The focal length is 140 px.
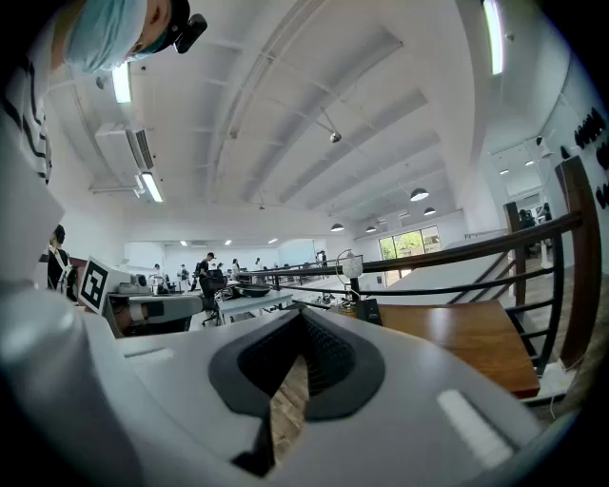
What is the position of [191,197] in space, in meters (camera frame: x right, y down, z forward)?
(-3.762, -1.496, 4.091)

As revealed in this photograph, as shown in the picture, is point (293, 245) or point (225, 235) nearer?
point (225, 235)

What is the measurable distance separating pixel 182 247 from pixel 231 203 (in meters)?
2.806

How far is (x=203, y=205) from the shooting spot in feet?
15.033

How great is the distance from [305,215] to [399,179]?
4.149m

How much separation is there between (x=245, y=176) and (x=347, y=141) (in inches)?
122.22

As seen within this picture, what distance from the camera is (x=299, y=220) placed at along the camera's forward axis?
245.35 inches

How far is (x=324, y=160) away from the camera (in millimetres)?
4058

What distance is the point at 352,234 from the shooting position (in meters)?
7.306

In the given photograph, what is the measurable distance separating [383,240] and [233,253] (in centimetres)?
701.4

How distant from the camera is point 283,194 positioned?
18.080 feet

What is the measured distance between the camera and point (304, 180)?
4749 millimetres

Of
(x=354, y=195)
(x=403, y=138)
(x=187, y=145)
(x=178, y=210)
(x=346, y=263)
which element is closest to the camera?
(x=346, y=263)

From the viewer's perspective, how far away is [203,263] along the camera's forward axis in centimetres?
389.6

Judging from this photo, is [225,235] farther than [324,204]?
No

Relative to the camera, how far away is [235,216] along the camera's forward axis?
16.677 feet

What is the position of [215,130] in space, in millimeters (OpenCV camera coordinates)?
(-1654, -2109, 2098)

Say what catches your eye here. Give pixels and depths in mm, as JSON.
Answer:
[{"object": "telephone", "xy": [368, 311], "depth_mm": 723}]
